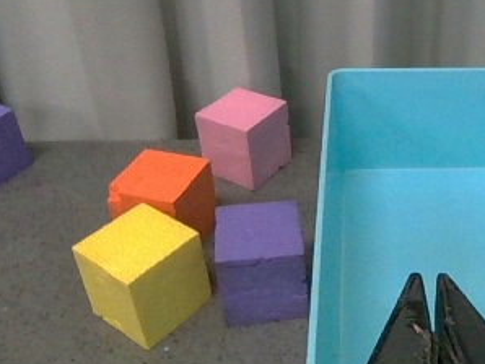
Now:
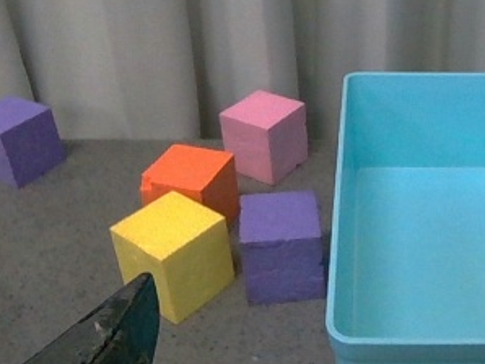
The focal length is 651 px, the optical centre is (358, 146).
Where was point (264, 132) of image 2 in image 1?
[243, 134]
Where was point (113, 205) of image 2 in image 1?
[81, 215]
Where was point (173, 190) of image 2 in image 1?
[143, 203]
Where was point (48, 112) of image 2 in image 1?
[9, 115]
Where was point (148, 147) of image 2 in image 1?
[121, 149]
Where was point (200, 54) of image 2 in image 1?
[176, 49]
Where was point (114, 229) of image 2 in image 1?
[77, 249]
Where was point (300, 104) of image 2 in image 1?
[281, 103]
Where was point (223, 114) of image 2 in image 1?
[199, 115]
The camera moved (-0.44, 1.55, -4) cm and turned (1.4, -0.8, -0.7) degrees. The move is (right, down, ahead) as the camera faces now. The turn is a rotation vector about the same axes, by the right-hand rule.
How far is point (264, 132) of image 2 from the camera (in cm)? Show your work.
In image 1: (243, 134)
Lens distortion: small
Corrected for the turn = (243, 134) rotated by (-1.4, 0.8, 0.7) degrees = (252, 149)
Shift in y = 149 - 132 = 17 px
Pixels from centre = 149 - 146 = 3 px
Depth = (focal length * move down - pixels from centre * move ahead) / shift = (651 * 1.55 - 3 * (-4)) / 17 = (1009.05 - (-12)) / 17 = 1021.05 / 17 = 60.1 cm
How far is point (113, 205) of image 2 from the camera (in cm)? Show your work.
In image 1: (81, 215)
Lens distortion: small
Corrected for the turn = (81, 215) rotated by (-1.4, 0.8, 0.7) degrees = (90, 227)
Shift in x = 90 - 113 = -23 px
Pixels from centre = 90 - 358 = -268 px
Depth = (focal length * move right - pixels from centre * move ahead) / shift = (651 * (-0.44) - (-268) * (-4)) / (-23) = (-286.44 - 1072) / (-23) = -1358.44 / (-23) = 59.1 cm
